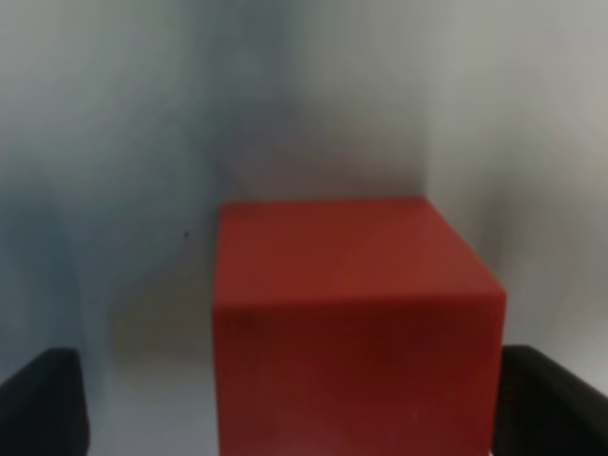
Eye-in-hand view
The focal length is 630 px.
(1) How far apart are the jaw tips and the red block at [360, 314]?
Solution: Measured at the fingertips, my distance to the red block at [360, 314] is 4.3 cm.
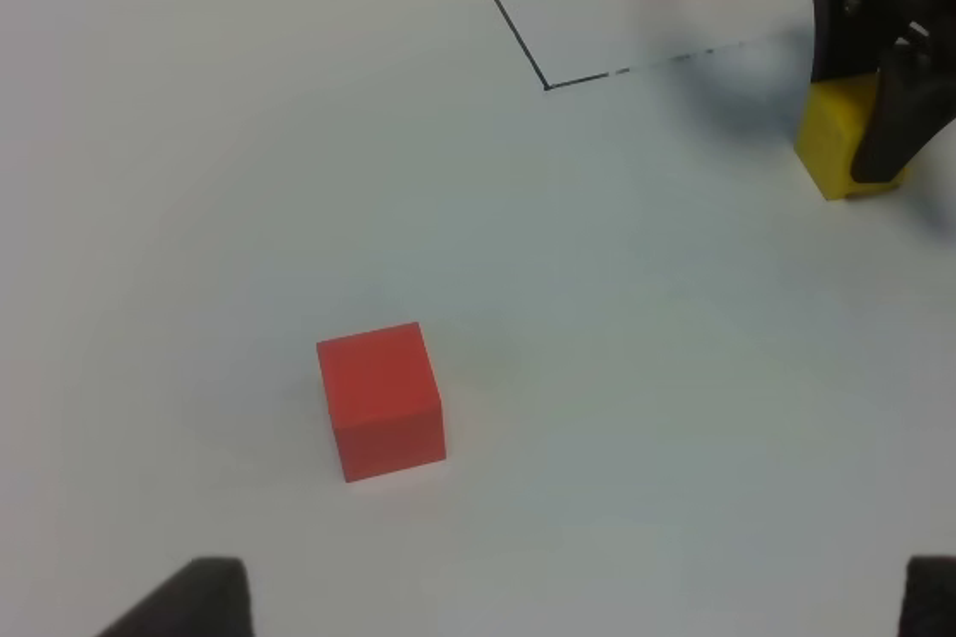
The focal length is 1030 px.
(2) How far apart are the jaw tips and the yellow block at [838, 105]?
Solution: Measured at the fingertips, my distance to the yellow block at [838, 105] is 40.0 cm.
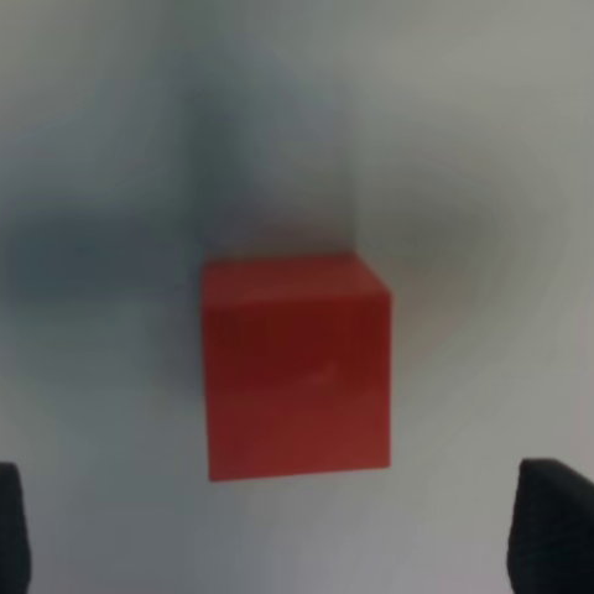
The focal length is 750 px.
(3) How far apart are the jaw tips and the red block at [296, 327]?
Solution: Measured at the fingertips, my distance to the red block at [296, 327] is 3.8 cm.
